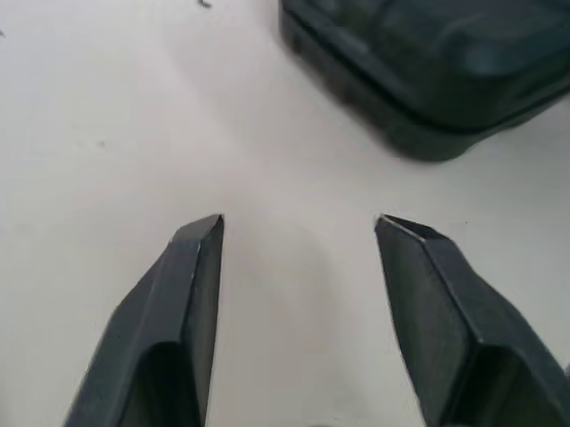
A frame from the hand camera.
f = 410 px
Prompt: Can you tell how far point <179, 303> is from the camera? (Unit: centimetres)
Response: 6.3 cm

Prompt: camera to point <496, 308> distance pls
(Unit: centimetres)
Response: 6.5 cm

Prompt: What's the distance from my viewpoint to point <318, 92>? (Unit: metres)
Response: 0.209 m

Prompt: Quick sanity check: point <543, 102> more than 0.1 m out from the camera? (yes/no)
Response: Yes

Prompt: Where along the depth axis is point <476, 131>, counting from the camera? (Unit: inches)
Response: 7.1 in

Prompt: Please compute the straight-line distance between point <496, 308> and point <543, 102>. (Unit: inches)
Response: 6.5 in

